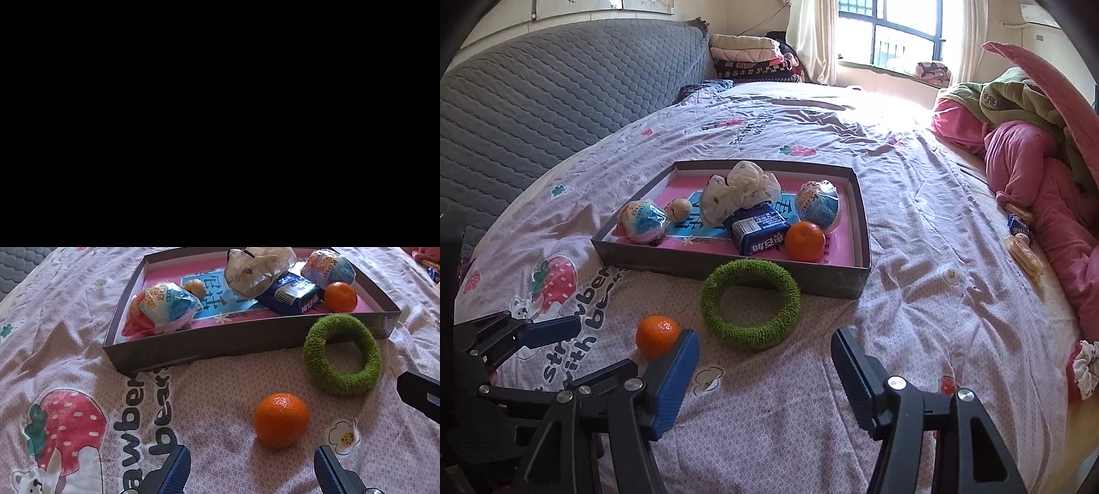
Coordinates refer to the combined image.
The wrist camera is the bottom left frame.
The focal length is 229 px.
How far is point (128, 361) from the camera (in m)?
0.180
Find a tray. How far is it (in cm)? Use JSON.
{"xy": [221, 347], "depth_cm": 19.3}
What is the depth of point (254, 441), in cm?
16.2
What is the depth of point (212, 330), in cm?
17.6
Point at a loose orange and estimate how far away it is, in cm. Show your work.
Pixel: (281, 420)
Endpoints: (281, 392), (281, 449)
Size in pixels = 449 - 392 = 57 px
Actual size ≈ 3.9 cm
Depth = focal length * actual size / size in pixels = 229 * 3.9 / 57 = 15.7 cm
